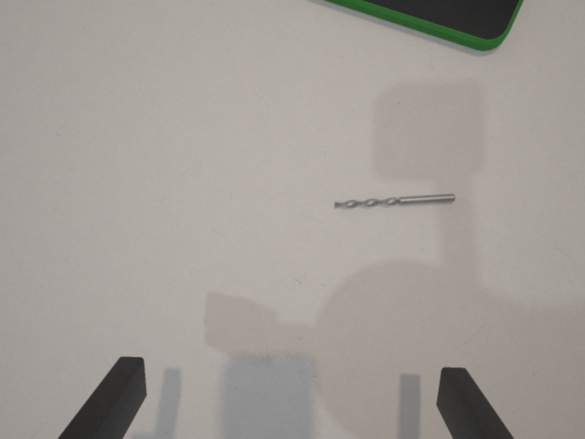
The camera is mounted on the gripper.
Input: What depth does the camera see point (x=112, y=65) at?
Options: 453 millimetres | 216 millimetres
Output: 216 millimetres
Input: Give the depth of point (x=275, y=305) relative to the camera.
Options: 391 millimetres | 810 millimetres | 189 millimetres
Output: 189 millimetres
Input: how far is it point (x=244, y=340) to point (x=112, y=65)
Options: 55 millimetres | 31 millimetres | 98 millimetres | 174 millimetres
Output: 174 millimetres
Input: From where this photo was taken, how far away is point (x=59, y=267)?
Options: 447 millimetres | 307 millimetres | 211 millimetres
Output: 211 millimetres
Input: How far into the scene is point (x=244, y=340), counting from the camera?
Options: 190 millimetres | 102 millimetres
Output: 190 millimetres
